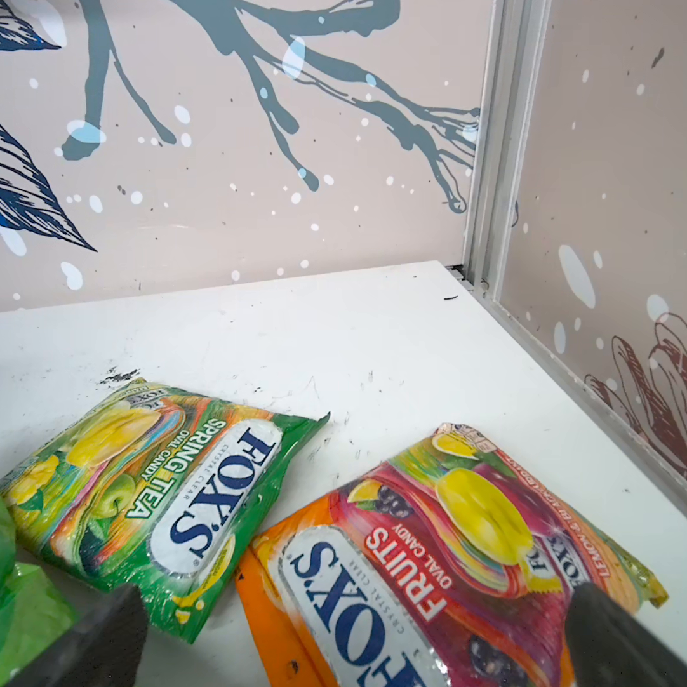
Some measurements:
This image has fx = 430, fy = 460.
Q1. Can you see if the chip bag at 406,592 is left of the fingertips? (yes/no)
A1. no

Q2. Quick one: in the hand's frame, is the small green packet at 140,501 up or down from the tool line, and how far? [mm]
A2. In the end effector's frame, the vertical correction needed to align with the small green packet at 140,501 is 67 mm down.

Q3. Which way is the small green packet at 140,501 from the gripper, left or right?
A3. Aligning the TCP with the small green packet at 140,501 requires a shift to the left.

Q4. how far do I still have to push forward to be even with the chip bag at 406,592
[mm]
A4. The remaining forward travel before the fingers are even with the chip bag at 406,592 is 56 mm.

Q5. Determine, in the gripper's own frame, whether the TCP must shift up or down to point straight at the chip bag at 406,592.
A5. To aim directly at the chip bag at 406,592, the end effector must shift, in its own frame, down.

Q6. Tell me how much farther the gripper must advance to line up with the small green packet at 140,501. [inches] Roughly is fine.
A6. The approach depth from the fingertips to the small green packet at 140,501 is about 4 in.

